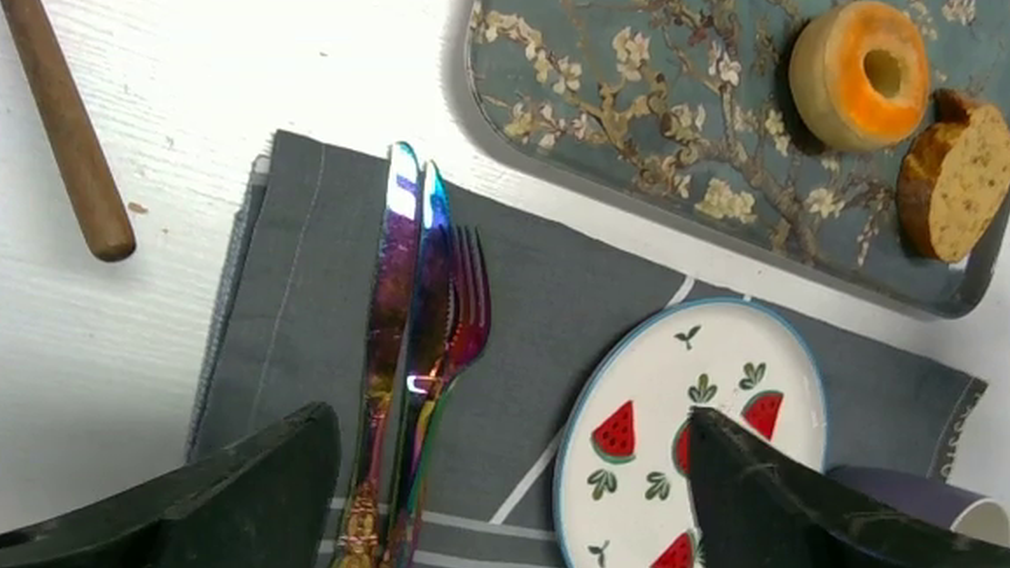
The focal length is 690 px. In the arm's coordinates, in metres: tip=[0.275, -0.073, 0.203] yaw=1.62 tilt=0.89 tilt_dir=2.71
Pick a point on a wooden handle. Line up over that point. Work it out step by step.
Wooden handle: at (58, 110)
Spot straight below the gripper: (322, 336)
Gap right in the picture: about -0.091 m
Gap up in the picture: about 0.083 m
Picture right, in the arm's axes = (cos(yaw), sin(yaw)) = (cos(1.62), sin(1.62)) = (-0.049, 0.999)
Picture up, in the arm's axes = (-sin(yaw), cos(yaw)) = (-0.999, -0.049)
Move = gap right * picture right + gap up * picture up = -0.091 * (-0.049, 0.999) + 0.083 * (-0.999, -0.049) = (-0.078, -0.095) m
Target = tip + move = (0.275, -0.073) + (-0.078, -0.095) = (0.197, -0.168) m
Distance to move = sqrt((-0.078)^2 + (-0.095)^2) = 0.123 m
Lined up before the move (within 0.02 m)? 0.123 >= 0.02, so no
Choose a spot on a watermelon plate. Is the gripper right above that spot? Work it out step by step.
Watermelon plate: at (661, 443)
Spot straight below the gripper: (322, 336)
Gap right in the picture: about 0.192 m
Gap up in the picture: about -0.074 m
Picture right, in the arm's axes = (cos(yaw), sin(yaw)) = (cos(1.62), sin(1.62)) = (-0.049, 0.999)
Picture up, in the arm's axes = (-sin(yaw), cos(yaw)) = (-0.999, -0.049)
Move = gap right * picture right + gap up * picture up = 0.192 * (-0.049, 0.999) + (-0.074) * (-0.999, -0.049) = (0.065, 0.195) m
Target = tip + move = (0.275, -0.073) + (0.065, 0.195) = (0.340, 0.122) m
Distance to move = sqrt(0.065^2 + 0.195^2) = 0.206 m
Lined up (within 0.02 m)? 0.206 >= 0.02, so no
